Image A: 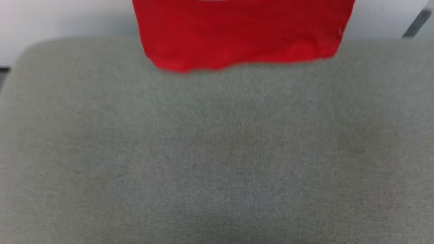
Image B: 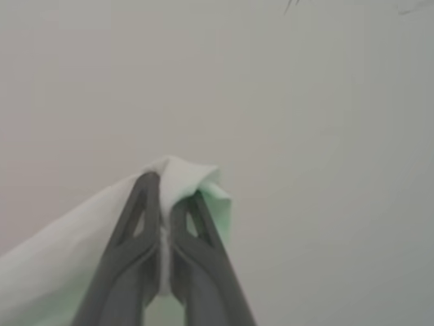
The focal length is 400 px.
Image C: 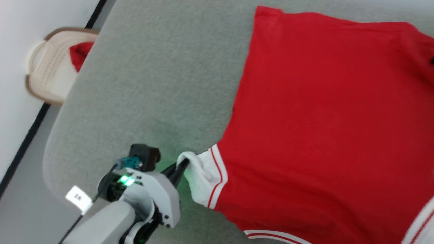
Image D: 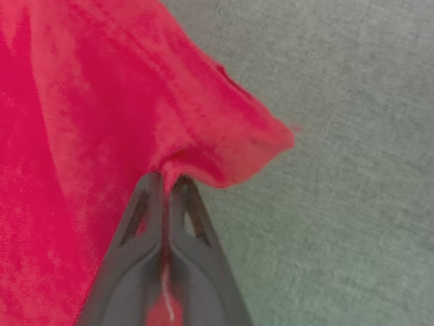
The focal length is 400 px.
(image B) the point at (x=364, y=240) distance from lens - 29.8 centimeters
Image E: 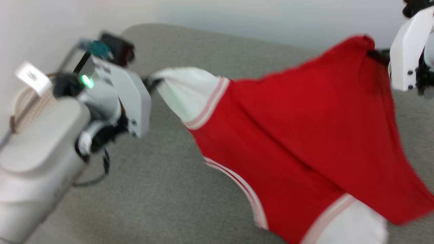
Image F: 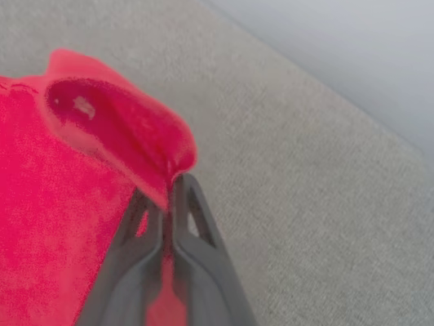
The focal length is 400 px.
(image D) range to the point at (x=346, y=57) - 15.2 centimeters
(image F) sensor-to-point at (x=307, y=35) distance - 43.2 centimeters
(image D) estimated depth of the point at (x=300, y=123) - 14.7 centimeters
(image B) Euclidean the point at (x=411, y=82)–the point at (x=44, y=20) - 25.0 centimeters
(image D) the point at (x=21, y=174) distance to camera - 13.9 centimeters
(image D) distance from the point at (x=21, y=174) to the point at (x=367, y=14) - 14.1 centimeters
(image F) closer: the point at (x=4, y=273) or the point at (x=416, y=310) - the point at (x=4, y=273)
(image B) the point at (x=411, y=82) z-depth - 27.9 centimeters
